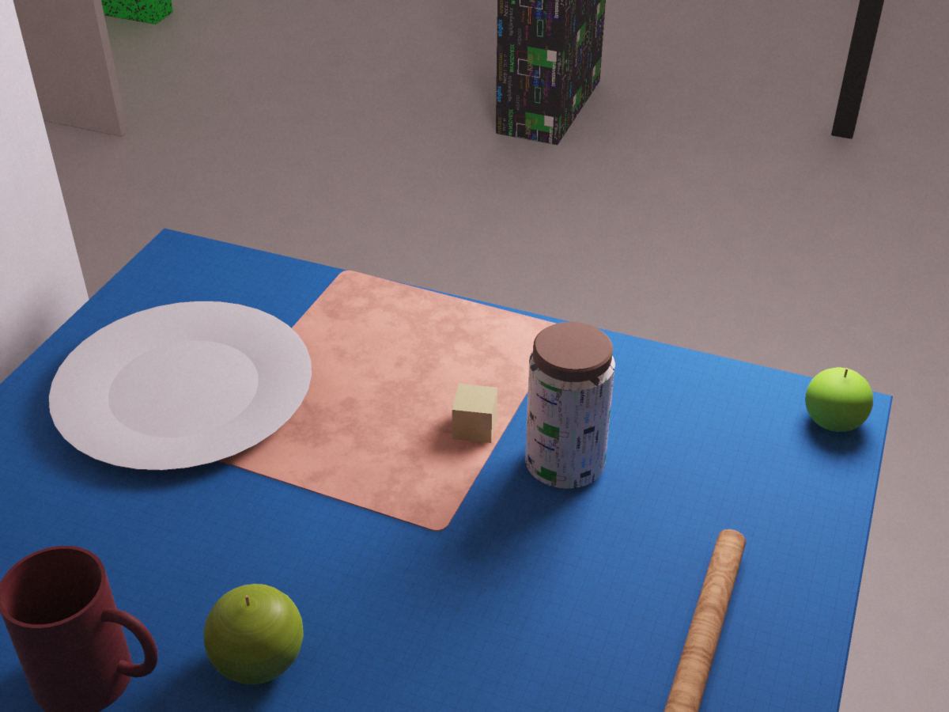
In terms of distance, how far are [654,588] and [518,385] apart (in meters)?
0.29

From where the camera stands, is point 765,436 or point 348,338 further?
point 348,338

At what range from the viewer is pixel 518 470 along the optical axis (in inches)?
44.97

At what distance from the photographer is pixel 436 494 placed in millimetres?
1116

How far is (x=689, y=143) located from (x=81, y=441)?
2.37 m

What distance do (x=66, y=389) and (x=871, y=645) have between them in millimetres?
1370

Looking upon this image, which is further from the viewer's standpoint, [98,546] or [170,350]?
[170,350]

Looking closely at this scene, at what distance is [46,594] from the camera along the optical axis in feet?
3.09

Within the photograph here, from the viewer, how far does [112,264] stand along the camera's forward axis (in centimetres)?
278.6

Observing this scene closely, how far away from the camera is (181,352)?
1.27 meters

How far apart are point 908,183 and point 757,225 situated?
0.47 metres

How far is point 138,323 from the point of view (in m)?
1.29

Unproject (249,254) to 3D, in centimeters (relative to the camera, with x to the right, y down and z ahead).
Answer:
(-26.7, -12.0, 142.0)

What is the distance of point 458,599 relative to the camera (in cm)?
102.2

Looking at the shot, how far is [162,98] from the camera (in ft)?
11.22

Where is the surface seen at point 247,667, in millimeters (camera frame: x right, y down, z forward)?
(-174, 238, 916)

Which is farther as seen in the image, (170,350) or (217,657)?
(170,350)
